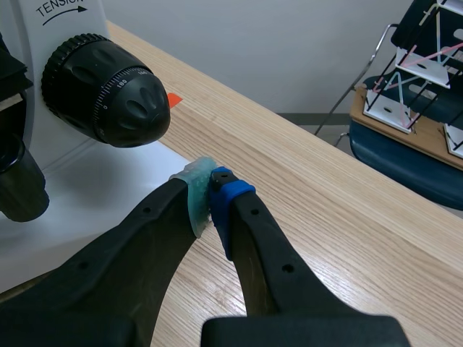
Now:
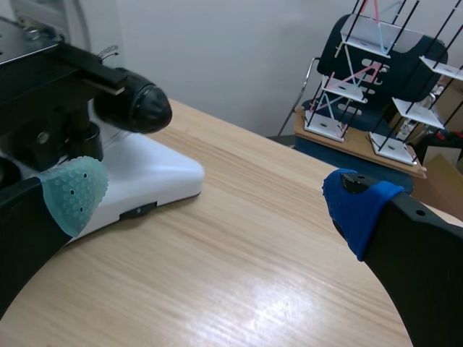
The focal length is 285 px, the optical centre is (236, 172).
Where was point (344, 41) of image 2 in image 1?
[440, 4]
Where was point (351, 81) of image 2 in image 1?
[435, 58]
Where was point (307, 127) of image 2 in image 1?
[366, 111]
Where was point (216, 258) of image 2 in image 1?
hidden
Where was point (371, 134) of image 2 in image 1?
[447, 126]
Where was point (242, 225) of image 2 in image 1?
hidden
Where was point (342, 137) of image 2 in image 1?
[409, 128]
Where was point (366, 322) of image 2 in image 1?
out of view
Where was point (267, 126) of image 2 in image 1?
[318, 103]
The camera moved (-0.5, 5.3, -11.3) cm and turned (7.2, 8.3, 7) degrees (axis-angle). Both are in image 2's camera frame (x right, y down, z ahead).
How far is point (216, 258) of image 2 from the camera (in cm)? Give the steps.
Match in image 1: hidden, so can't triangulate
Depth by eye: about 31.5 cm
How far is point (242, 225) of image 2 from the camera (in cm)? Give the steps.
Match in image 1: hidden, so can't triangulate
Depth by eye: about 35.5 cm
